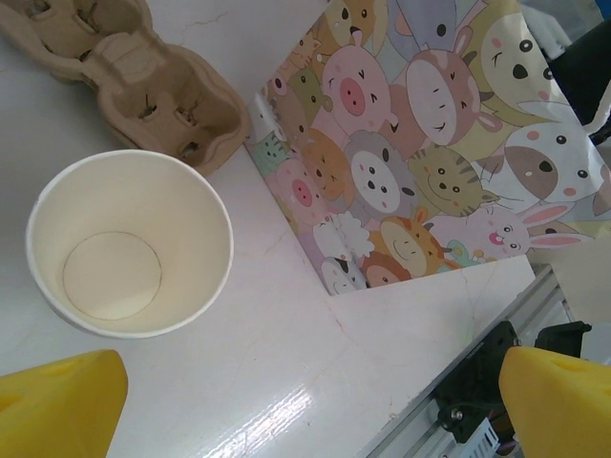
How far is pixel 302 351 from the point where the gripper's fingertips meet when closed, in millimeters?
280

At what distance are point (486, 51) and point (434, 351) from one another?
1.224 ft

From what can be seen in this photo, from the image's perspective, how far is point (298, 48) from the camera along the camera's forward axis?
0.920 feet

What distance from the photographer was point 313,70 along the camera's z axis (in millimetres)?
276

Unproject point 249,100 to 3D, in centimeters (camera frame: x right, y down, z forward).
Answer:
(-6.1, -13.9, 40.7)

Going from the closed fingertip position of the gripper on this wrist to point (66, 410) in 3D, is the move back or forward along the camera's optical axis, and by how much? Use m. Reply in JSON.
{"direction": "back", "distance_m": 0.020}

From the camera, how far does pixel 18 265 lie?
0.845 ft

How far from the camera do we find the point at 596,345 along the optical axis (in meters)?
0.38

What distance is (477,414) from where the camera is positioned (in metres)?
0.45

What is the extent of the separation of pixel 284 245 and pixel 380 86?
19.4 cm

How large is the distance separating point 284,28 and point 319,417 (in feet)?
1.47

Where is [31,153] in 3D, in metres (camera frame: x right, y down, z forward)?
(-0.207, -0.057, 0.280)

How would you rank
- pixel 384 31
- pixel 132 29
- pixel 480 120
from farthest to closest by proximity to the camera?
1. pixel 132 29
2. pixel 384 31
3. pixel 480 120

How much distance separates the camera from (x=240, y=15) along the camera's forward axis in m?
0.43

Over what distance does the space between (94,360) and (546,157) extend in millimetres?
209

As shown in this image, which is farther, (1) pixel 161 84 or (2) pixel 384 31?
(1) pixel 161 84

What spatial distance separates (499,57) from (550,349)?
37.0cm

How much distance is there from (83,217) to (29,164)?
0.11m

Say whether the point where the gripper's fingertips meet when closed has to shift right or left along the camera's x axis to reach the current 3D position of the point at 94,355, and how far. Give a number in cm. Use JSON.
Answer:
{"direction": "left", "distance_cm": 5.0}

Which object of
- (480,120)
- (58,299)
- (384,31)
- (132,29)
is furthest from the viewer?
(132,29)

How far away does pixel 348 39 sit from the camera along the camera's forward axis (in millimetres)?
242

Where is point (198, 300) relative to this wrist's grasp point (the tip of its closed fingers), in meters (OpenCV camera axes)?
(-0.056, 0.001, 0.097)

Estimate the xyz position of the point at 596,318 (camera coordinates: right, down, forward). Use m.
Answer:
(0.520, 0.160, 0.665)

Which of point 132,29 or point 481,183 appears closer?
point 481,183

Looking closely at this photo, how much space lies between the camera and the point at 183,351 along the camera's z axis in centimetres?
30.2

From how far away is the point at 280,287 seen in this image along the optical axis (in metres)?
0.37

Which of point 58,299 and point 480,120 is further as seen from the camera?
point 480,120
